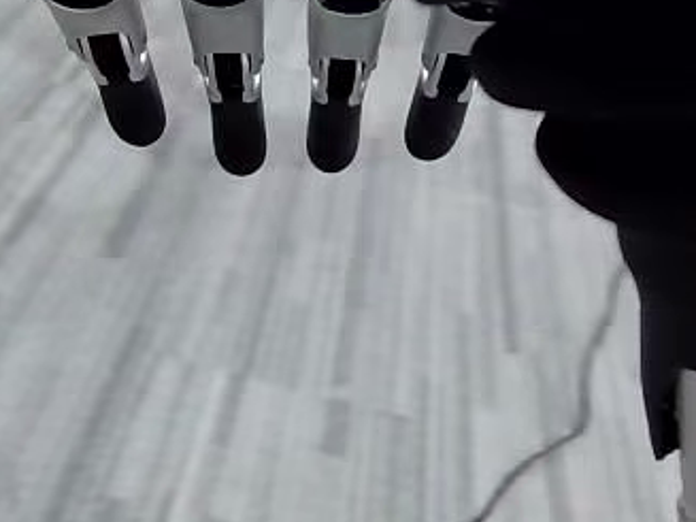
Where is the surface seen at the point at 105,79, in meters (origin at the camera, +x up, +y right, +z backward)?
(0.038, -0.051, -0.134)

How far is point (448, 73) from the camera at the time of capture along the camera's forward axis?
0.410ft

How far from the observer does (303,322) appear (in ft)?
2.513

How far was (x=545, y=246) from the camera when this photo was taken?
3.011ft

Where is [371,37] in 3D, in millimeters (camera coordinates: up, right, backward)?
(45, 4, -128)

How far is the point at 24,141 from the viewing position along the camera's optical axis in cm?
89.9

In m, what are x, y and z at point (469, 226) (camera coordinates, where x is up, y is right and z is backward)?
(0.049, 0.174, -0.918)

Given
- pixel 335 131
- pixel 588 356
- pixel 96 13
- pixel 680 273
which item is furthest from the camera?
pixel 588 356

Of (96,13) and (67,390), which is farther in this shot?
(67,390)

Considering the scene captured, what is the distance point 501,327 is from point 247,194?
0.389 metres

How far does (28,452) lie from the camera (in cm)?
61.7

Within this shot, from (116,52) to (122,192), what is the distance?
79.1cm

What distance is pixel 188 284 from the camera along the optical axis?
77.6 centimetres

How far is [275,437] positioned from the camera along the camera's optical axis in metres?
0.666

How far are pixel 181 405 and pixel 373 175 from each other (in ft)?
1.494

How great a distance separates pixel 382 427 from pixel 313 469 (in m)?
0.088

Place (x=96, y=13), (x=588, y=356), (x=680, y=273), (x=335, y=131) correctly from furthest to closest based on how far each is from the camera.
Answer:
(x=588, y=356), (x=335, y=131), (x=96, y=13), (x=680, y=273)

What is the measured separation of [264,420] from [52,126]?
1.831ft

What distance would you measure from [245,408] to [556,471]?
1.116ft

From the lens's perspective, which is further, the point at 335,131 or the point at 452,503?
the point at 452,503

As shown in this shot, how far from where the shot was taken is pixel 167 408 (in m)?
0.669

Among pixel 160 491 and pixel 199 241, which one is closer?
pixel 160 491

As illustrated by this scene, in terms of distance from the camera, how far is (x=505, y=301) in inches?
32.84
